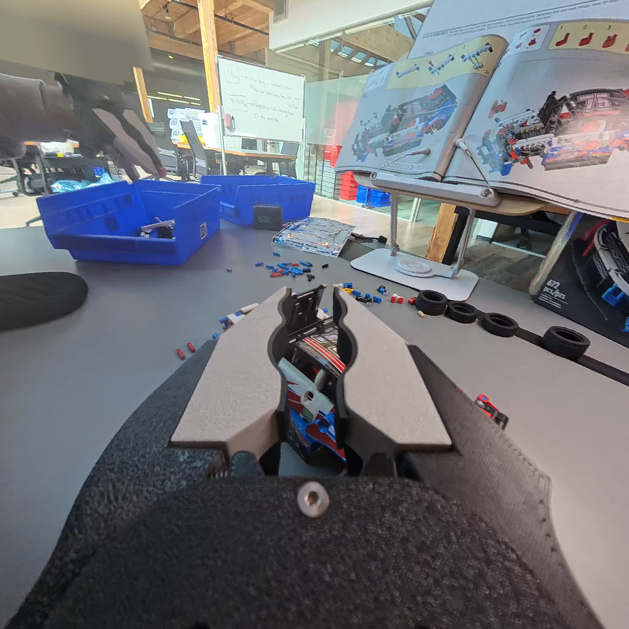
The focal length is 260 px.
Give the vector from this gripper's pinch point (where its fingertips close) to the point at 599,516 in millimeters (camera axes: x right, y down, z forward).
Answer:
(196, 154, 29)

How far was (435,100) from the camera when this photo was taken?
1.361 feet

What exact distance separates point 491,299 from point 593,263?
0.429 feet

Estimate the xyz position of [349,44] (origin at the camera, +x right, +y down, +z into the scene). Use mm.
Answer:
(594, -4554, 4454)

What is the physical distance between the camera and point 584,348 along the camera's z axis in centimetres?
32.0

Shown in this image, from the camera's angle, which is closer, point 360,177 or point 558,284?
point 558,284

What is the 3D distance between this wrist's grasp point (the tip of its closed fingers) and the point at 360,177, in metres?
0.45

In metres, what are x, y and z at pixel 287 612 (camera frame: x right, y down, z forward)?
(-0.004, 0.042, 0.038)

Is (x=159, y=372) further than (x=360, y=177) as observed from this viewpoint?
No

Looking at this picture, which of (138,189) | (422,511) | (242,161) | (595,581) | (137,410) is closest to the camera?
(422,511)

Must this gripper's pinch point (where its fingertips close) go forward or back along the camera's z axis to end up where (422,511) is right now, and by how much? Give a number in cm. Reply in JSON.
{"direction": "back", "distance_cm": 10.5}

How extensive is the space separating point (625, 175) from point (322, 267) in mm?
410

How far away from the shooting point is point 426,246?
9.969ft

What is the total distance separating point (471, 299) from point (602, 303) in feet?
0.53

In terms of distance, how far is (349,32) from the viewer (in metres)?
4.08

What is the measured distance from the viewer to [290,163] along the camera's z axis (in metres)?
3.77

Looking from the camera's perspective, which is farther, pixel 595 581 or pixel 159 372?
pixel 159 372

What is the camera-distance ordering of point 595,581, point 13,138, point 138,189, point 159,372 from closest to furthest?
point 595,581 → point 159,372 → point 13,138 → point 138,189

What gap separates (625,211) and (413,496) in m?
0.45

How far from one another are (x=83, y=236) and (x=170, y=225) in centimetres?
25.1

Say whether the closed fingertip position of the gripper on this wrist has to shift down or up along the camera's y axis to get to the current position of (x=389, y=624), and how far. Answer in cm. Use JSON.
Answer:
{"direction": "down", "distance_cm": 5.8}

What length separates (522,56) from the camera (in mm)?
338

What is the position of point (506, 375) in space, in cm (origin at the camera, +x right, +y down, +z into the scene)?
(21.6, 6.9, 29.6)

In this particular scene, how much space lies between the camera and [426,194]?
1.408 feet

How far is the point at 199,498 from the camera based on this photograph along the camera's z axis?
0.05m

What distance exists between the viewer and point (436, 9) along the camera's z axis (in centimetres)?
44.5

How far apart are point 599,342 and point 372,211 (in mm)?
4703
